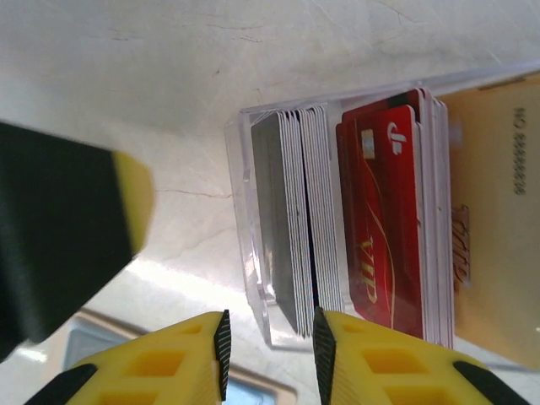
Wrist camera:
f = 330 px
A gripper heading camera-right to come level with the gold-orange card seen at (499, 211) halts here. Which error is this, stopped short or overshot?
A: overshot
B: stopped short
B
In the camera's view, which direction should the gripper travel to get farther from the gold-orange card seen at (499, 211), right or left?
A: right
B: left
B
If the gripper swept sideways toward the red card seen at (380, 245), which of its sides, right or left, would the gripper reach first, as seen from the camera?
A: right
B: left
B
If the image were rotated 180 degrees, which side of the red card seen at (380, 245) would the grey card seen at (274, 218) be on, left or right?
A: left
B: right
B
